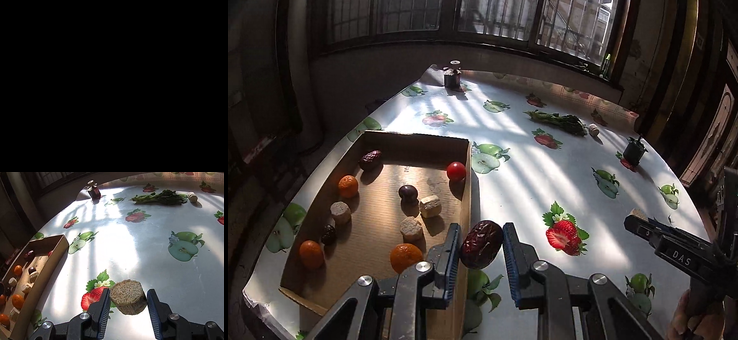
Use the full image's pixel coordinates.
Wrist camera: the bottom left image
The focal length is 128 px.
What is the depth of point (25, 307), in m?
0.181
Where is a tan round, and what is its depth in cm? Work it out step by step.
Position in the image: (128, 299)
Endpoints: (113, 303), (144, 292)
Apparent span = sqrt((144 - 113)^2 + (303 - 292)^2) = 33 px
Actual span: about 2.8 cm
Depth = focal length * actual span / apparent span = 128 * 2.8 / 33 = 10.9 cm
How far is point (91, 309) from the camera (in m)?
0.087
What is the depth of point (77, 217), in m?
0.475
